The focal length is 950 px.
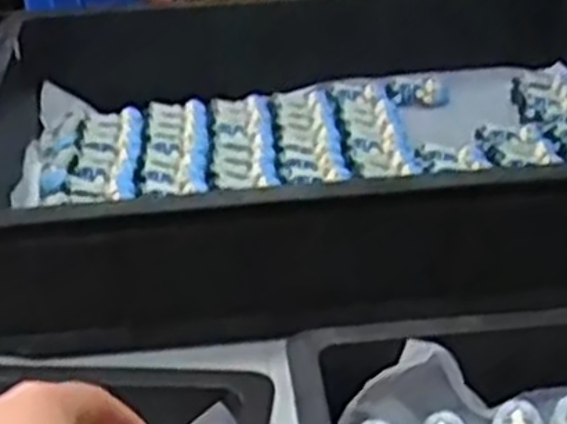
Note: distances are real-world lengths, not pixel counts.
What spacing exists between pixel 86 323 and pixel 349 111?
1.154ft

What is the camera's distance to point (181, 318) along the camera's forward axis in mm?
715

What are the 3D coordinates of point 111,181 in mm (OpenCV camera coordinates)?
(-151, -26, 838)

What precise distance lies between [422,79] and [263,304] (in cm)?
34.8

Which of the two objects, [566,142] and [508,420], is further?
[566,142]

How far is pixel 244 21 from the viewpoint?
3.236 ft

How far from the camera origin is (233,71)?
1015 mm

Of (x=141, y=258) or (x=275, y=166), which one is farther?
(x=275, y=166)

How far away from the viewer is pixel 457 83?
958 millimetres

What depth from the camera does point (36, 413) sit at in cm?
33.3

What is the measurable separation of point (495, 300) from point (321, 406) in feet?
0.844

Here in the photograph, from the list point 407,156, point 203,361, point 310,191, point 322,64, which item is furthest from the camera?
point 322,64

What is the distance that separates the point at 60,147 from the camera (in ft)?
2.945

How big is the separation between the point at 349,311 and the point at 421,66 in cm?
33.2

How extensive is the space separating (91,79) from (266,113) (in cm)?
17.8

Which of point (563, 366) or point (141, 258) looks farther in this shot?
point (141, 258)

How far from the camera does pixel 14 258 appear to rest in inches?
25.44

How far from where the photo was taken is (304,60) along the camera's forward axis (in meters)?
1.003

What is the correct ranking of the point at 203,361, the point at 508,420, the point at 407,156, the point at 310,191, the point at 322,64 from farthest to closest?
the point at 322,64 → the point at 407,156 → the point at 203,361 → the point at 310,191 → the point at 508,420

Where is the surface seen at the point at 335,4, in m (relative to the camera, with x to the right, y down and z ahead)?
(0.052, -0.206, 0.961)

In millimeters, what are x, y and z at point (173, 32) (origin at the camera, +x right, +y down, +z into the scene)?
(-109, -178, 961)

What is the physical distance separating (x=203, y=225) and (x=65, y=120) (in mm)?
328

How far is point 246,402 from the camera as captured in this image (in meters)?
0.504
